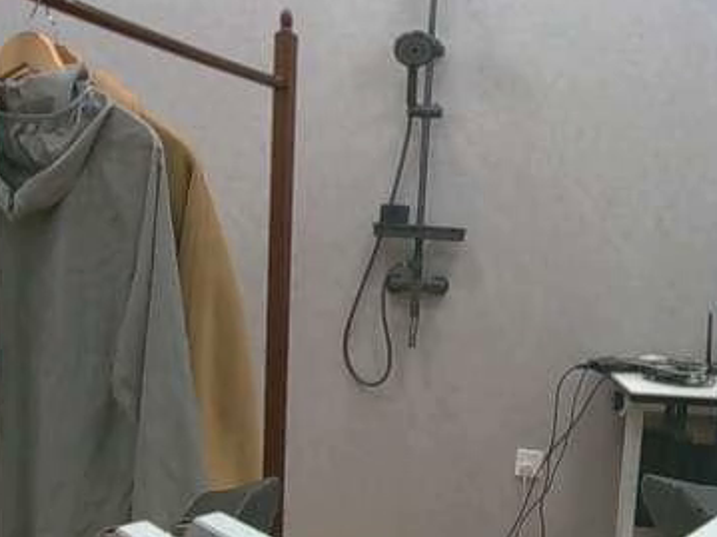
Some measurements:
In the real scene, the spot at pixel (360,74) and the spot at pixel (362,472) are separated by 1.3 m, point to point.
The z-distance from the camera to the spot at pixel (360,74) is 2.5 m.
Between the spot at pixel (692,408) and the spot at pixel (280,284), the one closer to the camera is the spot at pixel (280,284).
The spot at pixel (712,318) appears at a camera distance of 2.3 m.
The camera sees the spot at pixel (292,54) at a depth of 1.7 m.
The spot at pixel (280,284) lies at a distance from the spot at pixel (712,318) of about 1.4 m.
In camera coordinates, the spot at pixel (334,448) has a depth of 2.5 m.
